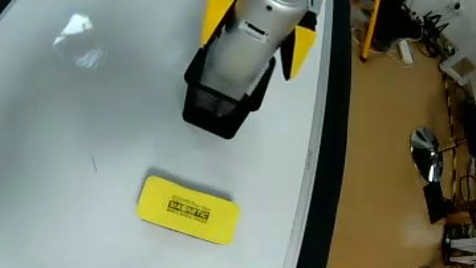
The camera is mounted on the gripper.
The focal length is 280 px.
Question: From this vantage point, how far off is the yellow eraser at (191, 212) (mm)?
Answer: About 295 mm from the camera.

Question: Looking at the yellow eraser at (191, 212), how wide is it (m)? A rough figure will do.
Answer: Looks like 0.05 m.

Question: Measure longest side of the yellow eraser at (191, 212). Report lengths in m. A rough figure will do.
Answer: Estimated 0.11 m.

